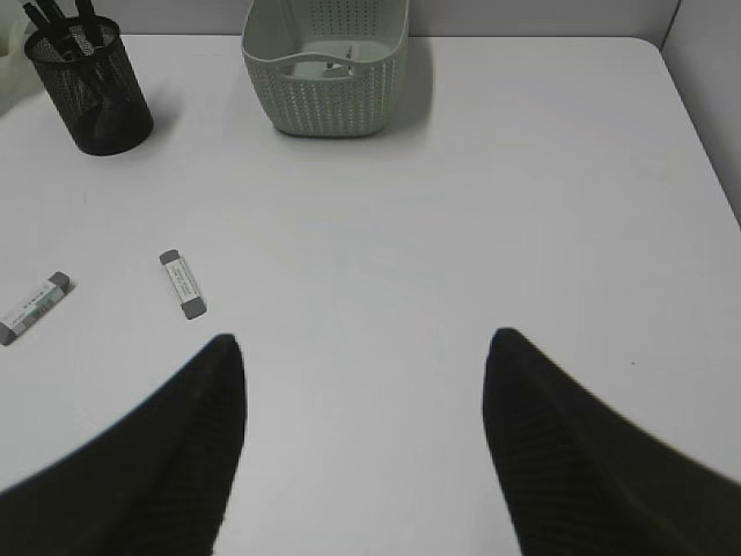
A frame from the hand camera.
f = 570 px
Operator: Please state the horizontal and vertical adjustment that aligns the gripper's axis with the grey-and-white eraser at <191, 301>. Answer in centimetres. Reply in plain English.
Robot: Move 12.6 centimeters left and 13.3 centimeters down.
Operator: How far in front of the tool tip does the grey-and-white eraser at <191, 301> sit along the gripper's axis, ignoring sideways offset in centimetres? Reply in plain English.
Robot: That'd be 27.6 centimeters.
